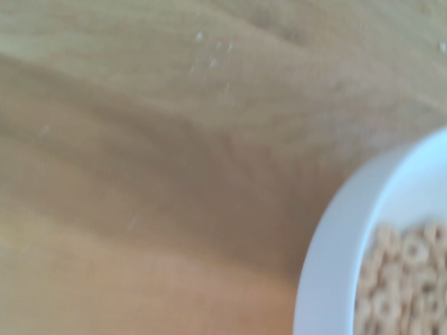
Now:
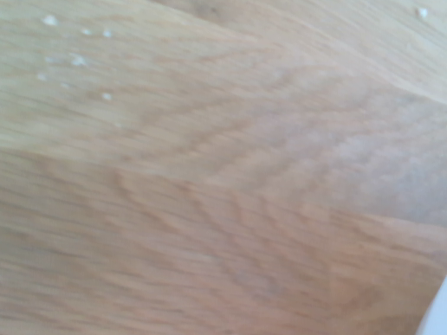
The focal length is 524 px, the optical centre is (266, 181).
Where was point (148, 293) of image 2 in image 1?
[242, 212]
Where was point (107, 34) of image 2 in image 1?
[231, 47]
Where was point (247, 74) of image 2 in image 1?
[313, 81]
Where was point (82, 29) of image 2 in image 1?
[216, 43]
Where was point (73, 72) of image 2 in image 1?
[209, 69]
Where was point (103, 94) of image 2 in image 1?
[225, 85]
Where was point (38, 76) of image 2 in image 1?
[190, 70]
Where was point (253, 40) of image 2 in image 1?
[320, 57]
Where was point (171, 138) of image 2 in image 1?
[262, 117]
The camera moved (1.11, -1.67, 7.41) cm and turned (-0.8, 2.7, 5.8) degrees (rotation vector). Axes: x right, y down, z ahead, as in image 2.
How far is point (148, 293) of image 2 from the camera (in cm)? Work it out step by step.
In image 1: (242, 212)
Lens distortion: small
With the camera's turn undone = (242, 212) rotated by (0.8, -2.7, -5.8) degrees = (220, 208)
Parallax in y = 208 − 293 = -85 px
Pixels from centre = 208 − 181 = 27 px
Depth = (focal length × move down − pixels from centre × move ahead) ÷ parallax = (524 × (-1.67) − 27 × 7.41) ÷ (-85) = (-875.08 − 200.07) ÷ (-85) = -1075.15 ÷ (-85) = 12.6 cm
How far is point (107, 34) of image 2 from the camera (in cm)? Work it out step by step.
In image 1: (231, 47)
Lens distortion: small
With the camera's turn undone = (231, 47) rotated by (0.8, -2.7, -5.8) degrees = (192, 44)
Parallax in x = 192 − 107 = 85 px
Pixels from centre = 192 − 266 = -74 px
Depth = (focal length × move right − pixels from centre × move ahead) ÷ parallax = (524 × 1.11 − (-74) × 7.41) ÷ 85 = (581.64 − (-548.34)) ÷ 85 = 1129.98 ÷ 85 = 13.3 cm
